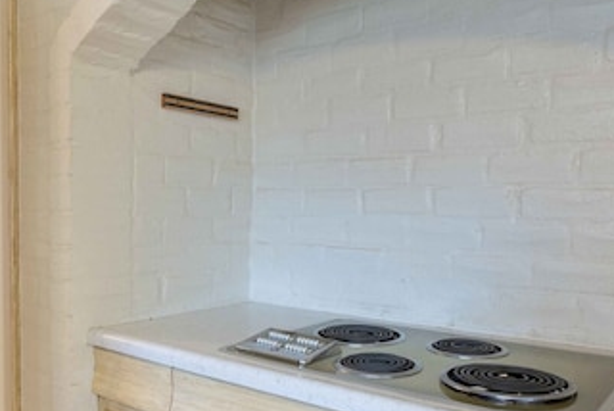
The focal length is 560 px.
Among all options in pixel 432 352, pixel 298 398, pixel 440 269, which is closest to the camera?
pixel 298 398

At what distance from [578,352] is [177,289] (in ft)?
3.81

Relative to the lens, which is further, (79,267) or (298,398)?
(79,267)

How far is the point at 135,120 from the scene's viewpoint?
1.68 m

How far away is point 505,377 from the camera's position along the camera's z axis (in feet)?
3.91

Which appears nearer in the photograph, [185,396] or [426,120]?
[185,396]

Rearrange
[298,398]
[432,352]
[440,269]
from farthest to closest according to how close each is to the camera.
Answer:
[440,269]
[432,352]
[298,398]

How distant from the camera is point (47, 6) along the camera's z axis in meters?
1.56

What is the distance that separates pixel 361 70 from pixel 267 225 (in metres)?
0.66

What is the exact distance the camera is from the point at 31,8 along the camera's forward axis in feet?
5.23

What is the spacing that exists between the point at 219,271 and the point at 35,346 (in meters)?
0.65

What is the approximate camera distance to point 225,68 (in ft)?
6.53

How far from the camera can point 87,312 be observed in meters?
1.56

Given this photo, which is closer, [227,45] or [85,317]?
[85,317]

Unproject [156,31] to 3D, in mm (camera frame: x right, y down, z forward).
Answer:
(-427, -489, 1531)

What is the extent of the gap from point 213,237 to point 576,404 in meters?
1.23

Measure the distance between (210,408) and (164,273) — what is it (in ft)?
1.82

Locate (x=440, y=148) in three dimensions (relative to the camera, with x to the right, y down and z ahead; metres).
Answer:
(0.39, -0.17, 1.72)

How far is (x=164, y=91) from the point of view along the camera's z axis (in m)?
1.76

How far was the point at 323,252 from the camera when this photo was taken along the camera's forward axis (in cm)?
196

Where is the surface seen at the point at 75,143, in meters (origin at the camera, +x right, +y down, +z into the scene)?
(-0.65, -0.18, 1.51)

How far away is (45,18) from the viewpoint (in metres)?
1.56

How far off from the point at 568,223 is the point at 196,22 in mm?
1300
